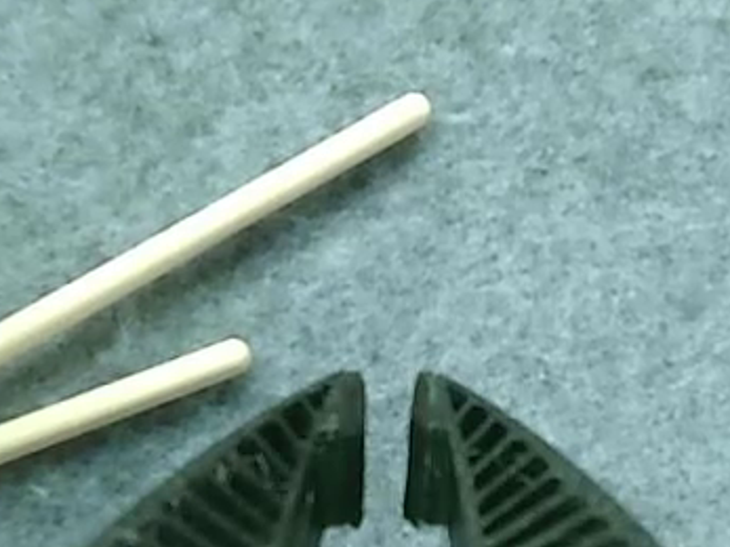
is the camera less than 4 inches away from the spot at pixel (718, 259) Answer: no
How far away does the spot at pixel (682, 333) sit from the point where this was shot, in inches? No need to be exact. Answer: roughly 9 inches
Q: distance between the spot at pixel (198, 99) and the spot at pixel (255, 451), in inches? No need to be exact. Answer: roughly 5 inches
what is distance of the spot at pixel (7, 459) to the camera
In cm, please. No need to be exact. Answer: roughly 21 centimetres
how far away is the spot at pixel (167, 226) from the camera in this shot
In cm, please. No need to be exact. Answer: roughly 22 centimetres
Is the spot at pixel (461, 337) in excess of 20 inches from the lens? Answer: no
